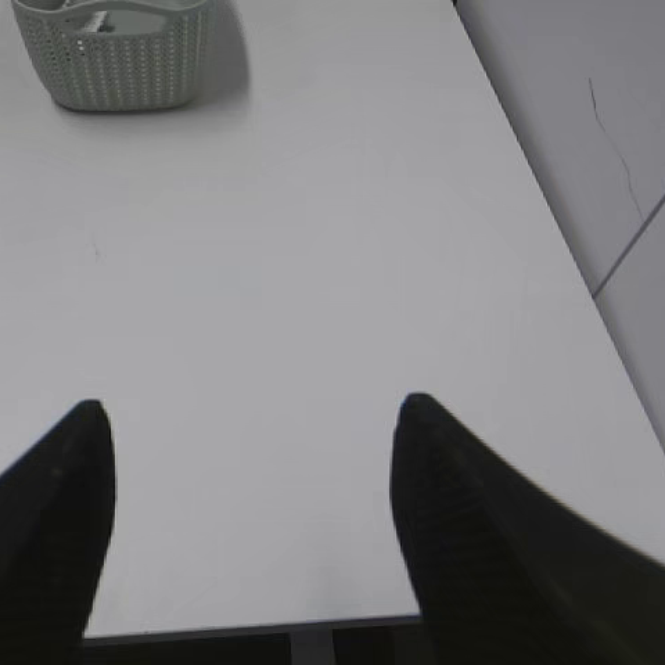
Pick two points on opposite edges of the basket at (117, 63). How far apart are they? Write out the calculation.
Physical size ≈ 12.7 cm
Opposite edges: (29, 56), (205, 56)
Apparent size = 205 − 29 = 176 px
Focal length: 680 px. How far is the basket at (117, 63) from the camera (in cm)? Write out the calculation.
Distance = focal length × physical size / apparent size = 680 × 12.7 / 176 = 49.1 cm
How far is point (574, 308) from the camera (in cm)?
43.4
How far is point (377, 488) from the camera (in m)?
0.35
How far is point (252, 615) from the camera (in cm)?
31.5
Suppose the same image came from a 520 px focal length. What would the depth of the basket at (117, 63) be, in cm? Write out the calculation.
Distance = focal length × physical size / apparent size = 520 × 12.7 / 176 = 37.5 cm
